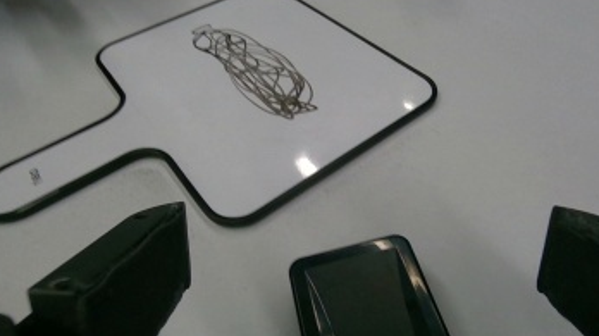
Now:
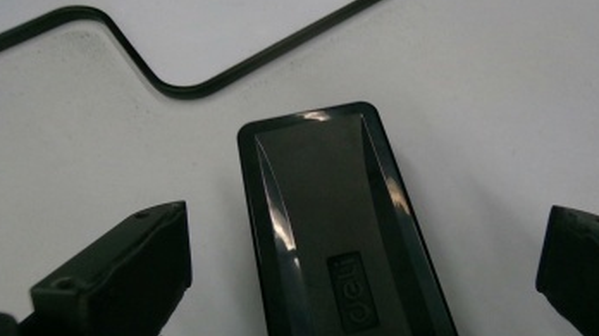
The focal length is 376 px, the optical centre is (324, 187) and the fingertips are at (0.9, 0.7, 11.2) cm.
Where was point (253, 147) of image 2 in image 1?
[304, 282]
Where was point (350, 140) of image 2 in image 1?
[388, 272]
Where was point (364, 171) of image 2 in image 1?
[403, 302]
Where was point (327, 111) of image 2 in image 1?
[366, 244]
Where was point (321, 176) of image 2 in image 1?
[365, 308]
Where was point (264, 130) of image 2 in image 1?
[312, 265]
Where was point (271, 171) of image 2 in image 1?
[321, 304]
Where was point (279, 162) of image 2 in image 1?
[327, 295]
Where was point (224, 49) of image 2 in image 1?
[268, 181]
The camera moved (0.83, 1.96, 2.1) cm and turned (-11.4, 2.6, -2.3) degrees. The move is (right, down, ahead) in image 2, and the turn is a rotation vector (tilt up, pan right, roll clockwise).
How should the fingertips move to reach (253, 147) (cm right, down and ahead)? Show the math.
In image 1: (304, 282)
Lens distortion: small
Without the rotation = (304, 282) rotated by (11.4, -2.6, 2.3) degrees = (285, 204)
Disparity in y = 204 − 147 = 57 px
Pixels from centre = 204 − 187 = 17 px
Depth = (focal length × move down − pixels from centre × move ahead) ÷ disparity = (376 × 1.96 − 17 × 2.1) ÷ 57 = (736.96 − 35.7) ÷ 57 = 701.26 ÷ 57 = 12.3 cm
Right of the camera = (x − centre x) × depth ÷ focal length = (253 − 324) × 12.3 ÷ 376 = -2.3 cm
Down from the camera = (y − centre y) × depth ÷ focal length = (147 − 187) × 12.3 ÷ 376 = -1.3 cm
Offset = (right, down, depth) − fingertips = (-2.3, -1.3, 12.3) − (0.9, 0.7, 11.2) = (-3.2, -2.0, 1.1) cm
Between the fingers? no
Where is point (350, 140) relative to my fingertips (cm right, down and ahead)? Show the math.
In image 1: (388, 272)
Lens distortion: small
Without the rotation = (388, 272) rotated by (11.4, -2.6, 2.3) degrees = (367, 198)
Disparity in y = 198 − 140 = 58 px
Pixels from centre = 198 − 187 = 11 px
Depth = (focal length × move down − pixels from centre × move ahead) ÷ disparity = (376 × 1.96 − 11 × 2.1) ÷ 58 = (736.96 − 23.1) ÷ 58 = 713.86 ÷ 58 = 12.3 cm
Right of the camera = (x − centre x) × depth ÷ focal length = (350 − 324) × 12.3 ÷ 376 = 0.9 cm
Down from the camera = (y − centre y) × depth ÷ focal length = (140 − 187) × 12.3 ÷ 376 = -1.5 cm
Offset = (right, down, depth) − fingertips = (0.9, -1.5, 12.3) − (0.9, 0.7, 11.2) = (0.0, -2.2, 1.1) cm
Between the fingers? no
